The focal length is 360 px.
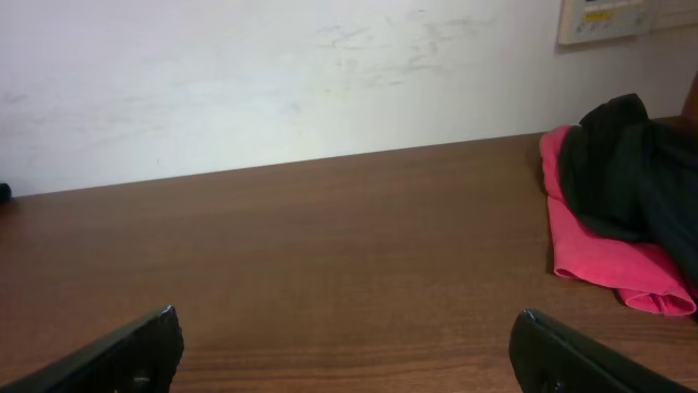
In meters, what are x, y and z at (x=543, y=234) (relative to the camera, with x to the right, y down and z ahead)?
(0.212, 0.042, 0.376)

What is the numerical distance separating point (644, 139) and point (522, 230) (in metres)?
0.191

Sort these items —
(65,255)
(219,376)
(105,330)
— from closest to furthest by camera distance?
(219,376)
(105,330)
(65,255)

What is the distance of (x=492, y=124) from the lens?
595mm

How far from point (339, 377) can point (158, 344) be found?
0.697 ft

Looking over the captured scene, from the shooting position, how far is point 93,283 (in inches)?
15.96

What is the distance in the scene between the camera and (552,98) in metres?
0.571

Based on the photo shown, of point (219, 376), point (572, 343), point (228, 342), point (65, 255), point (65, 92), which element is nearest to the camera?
point (572, 343)

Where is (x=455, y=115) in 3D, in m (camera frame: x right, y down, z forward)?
(0.182, -0.133, 0.587)

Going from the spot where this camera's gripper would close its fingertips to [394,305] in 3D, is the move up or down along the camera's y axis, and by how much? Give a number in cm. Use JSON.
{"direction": "down", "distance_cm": 6.4}

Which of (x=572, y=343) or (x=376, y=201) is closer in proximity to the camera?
(x=572, y=343)

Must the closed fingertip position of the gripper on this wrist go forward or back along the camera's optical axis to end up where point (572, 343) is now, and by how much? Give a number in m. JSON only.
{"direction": "back", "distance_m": 0.023}

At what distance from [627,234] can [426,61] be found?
1.161 ft

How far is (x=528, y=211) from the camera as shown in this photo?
16.34 inches

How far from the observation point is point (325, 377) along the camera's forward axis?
0.267 metres

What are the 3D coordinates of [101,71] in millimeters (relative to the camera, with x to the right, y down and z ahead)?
(-387, -196, 557)

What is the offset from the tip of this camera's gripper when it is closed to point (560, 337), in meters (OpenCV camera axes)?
(0.046, -0.004, -0.020)

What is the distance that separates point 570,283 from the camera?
313 mm

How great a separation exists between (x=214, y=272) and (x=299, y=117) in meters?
0.302

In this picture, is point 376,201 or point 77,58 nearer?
point 376,201

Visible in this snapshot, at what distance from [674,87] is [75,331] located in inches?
34.25

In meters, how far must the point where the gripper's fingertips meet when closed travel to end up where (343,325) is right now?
0.226

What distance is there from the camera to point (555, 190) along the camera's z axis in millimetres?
427

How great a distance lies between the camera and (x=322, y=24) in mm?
522

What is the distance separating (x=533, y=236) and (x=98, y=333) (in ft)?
1.471

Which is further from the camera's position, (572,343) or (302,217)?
(302,217)

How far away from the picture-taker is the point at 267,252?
412mm
